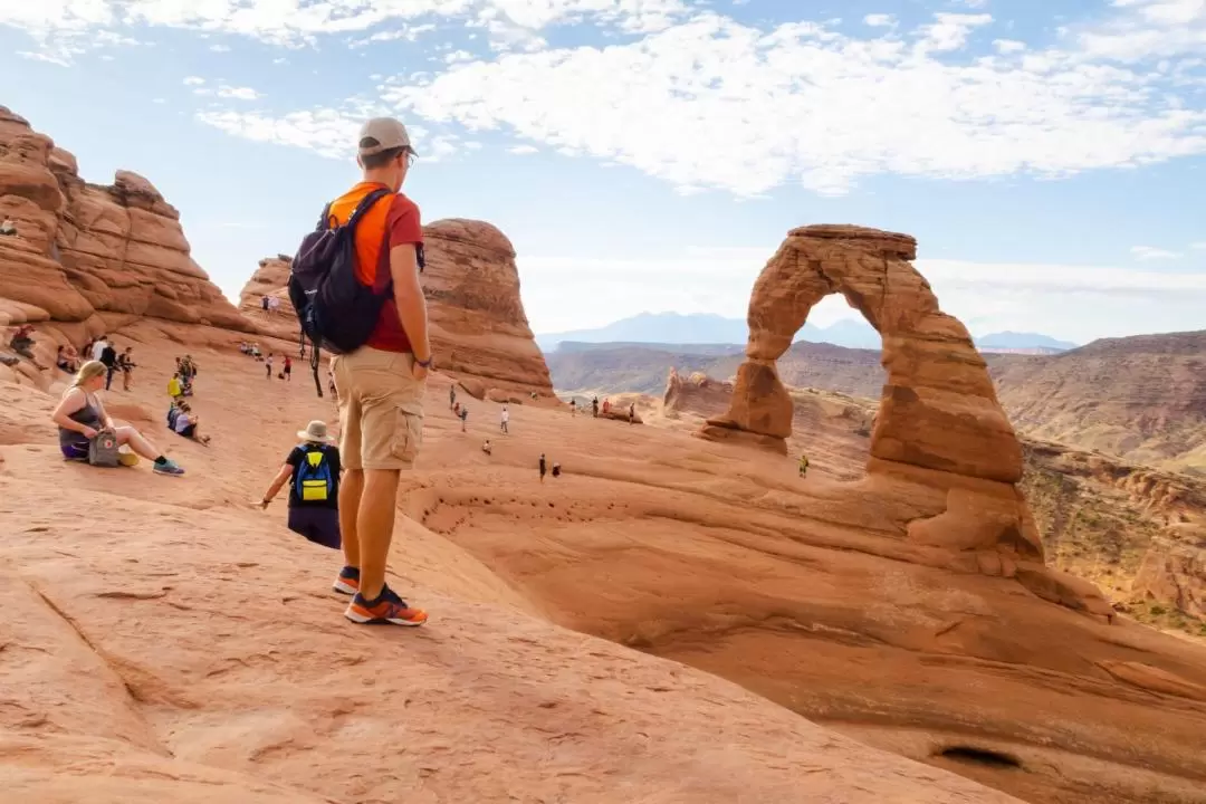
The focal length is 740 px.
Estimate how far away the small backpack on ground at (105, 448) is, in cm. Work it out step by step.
Edge pixels: (104, 429), (104, 467)
True size ≈ 34.0 cm
Size in the image = 467 − 429 = 38 px
Distance = focal length × true size ÷ size in the image = 740 × 34.0 ÷ 38 = 662.1 cm
